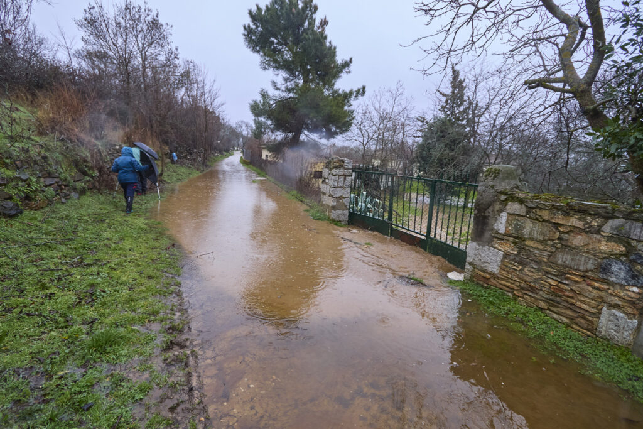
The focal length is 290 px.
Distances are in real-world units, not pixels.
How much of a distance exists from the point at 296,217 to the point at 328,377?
679cm

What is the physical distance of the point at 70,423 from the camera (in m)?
1.93

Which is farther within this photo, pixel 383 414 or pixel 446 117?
pixel 446 117

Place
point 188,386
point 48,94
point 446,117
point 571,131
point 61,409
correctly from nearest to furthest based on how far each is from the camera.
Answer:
1. point 61,409
2. point 188,386
3. point 571,131
4. point 48,94
5. point 446,117

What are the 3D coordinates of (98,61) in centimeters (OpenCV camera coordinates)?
(-1178, -811, 1534)

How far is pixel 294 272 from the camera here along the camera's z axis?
16.5 ft

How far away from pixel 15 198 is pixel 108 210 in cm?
227

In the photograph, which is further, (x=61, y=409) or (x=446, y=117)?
(x=446, y=117)

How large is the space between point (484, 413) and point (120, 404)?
285 centimetres

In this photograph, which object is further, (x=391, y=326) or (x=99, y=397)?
(x=391, y=326)

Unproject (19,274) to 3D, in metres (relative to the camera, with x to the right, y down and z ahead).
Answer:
(-3.65, 0.72, 3.51)

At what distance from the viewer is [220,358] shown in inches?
111

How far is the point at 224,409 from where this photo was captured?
2262 millimetres

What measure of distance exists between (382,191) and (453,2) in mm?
4767

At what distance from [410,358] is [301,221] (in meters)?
6.12

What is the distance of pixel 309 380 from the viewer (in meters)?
2.62

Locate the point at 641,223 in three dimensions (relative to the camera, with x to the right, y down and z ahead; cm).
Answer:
(327, 9, 296)

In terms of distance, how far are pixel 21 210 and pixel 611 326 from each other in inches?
342

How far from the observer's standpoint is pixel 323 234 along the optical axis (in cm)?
750

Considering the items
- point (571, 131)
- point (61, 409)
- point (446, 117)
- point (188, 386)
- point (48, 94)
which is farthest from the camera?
point (446, 117)

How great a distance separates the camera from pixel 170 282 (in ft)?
14.0

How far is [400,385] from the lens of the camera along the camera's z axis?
2.62 m

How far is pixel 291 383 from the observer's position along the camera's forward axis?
2578 millimetres
